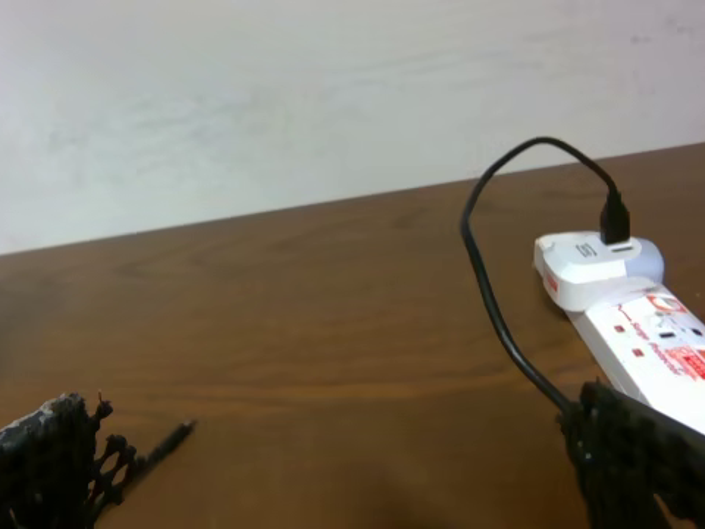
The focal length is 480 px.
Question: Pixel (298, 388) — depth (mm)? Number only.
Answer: 343

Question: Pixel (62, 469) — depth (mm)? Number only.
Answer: 81

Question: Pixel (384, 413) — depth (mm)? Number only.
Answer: 311

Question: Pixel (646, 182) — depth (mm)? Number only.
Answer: 512

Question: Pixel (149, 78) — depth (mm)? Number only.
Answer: 542

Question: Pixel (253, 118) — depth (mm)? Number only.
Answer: 565

